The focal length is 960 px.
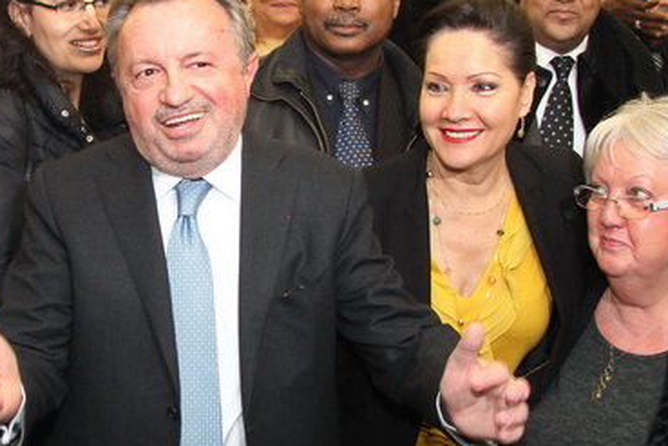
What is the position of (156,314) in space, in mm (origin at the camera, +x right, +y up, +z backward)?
(-344, -178, -1833)

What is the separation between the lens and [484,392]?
5.90ft

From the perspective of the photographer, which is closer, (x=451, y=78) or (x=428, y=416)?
(x=428, y=416)

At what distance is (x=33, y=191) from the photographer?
75.2 inches

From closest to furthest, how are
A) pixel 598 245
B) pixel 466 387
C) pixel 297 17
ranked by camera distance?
pixel 466 387 < pixel 598 245 < pixel 297 17

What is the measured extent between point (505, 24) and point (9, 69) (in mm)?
1260

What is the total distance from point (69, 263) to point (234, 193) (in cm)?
36

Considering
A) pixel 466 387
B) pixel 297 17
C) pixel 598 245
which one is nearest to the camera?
pixel 466 387

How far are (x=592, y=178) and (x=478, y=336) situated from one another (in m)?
0.65

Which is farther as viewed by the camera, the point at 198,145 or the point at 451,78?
the point at 451,78

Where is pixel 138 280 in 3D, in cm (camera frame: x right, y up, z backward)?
(-38, -11, -184)

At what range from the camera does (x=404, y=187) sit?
7.97 ft

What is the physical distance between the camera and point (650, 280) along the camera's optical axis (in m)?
2.15

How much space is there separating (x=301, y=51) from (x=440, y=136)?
2.81 ft

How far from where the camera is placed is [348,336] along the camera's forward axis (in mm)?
2074

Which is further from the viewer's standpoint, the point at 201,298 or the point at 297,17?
the point at 297,17

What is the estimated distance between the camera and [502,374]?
1775 mm

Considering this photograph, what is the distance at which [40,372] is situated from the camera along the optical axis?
181 cm

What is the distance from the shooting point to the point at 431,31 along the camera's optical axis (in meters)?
2.45

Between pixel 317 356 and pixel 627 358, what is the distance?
69 centimetres

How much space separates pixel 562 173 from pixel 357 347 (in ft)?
2.65

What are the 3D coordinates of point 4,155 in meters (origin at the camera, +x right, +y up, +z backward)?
(-0.81, 0.17, -2.27)

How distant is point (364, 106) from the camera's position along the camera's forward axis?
10.1 feet
